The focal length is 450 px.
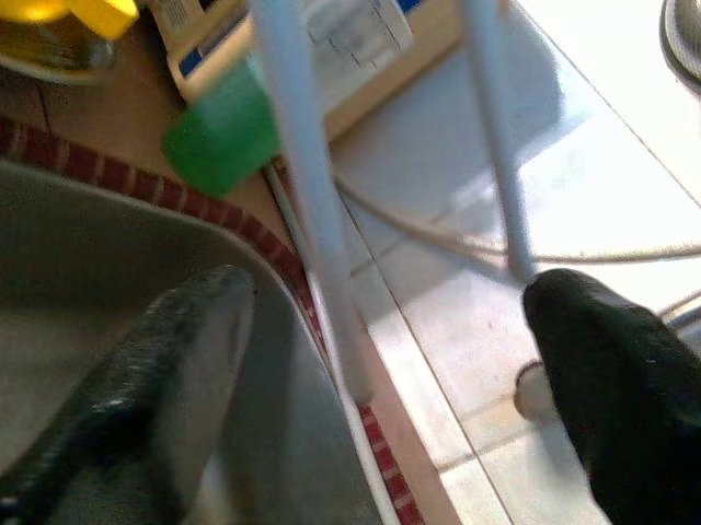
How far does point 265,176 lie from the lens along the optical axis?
0.401m

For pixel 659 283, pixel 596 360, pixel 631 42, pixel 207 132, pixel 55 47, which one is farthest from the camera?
pixel 631 42

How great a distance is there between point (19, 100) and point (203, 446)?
21.6 centimetres

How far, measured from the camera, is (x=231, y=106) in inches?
10.67

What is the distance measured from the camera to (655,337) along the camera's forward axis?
2.67 inches

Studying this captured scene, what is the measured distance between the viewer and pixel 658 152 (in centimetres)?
34.1

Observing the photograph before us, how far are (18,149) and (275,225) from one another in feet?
0.643

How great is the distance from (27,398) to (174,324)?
0.975 ft

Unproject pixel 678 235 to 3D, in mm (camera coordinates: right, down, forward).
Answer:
(249, -15, 324)

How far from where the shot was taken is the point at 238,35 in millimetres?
289

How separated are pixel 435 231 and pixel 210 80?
22.3 cm

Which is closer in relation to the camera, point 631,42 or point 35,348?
point 35,348

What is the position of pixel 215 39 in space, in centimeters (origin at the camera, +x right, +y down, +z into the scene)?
(-9.0, -14.7, 29.8)

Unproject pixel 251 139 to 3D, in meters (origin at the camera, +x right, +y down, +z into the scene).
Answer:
(-0.061, -0.074, 0.279)

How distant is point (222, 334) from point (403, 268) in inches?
13.24

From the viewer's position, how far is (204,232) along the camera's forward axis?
0.312 m

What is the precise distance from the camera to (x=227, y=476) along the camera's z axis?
0.342m

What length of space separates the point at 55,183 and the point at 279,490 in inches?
10.02

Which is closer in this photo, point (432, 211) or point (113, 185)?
point (113, 185)

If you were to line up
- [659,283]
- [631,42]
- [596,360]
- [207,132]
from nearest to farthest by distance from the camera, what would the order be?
[596,360], [207,132], [659,283], [631,42]

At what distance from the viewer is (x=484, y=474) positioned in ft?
1.153

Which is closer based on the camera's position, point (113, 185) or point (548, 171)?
point (113, 185)

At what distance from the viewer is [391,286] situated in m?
0.411
